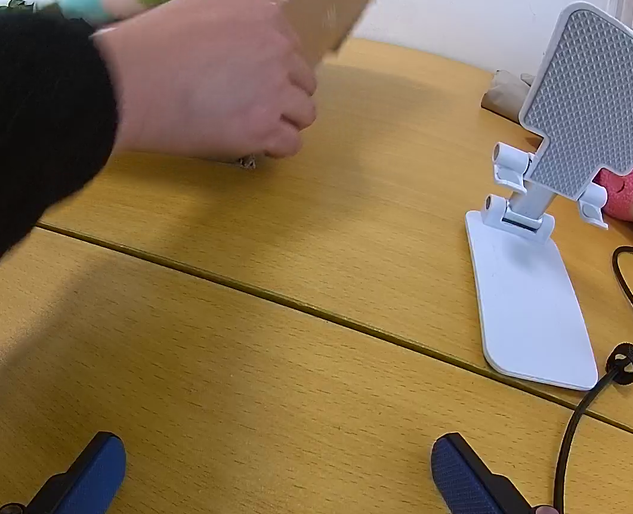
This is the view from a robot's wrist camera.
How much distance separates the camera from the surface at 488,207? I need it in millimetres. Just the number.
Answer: 246
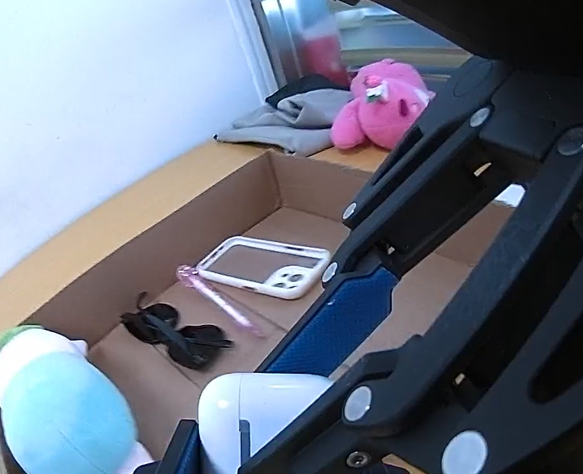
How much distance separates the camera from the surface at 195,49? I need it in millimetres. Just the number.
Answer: 906
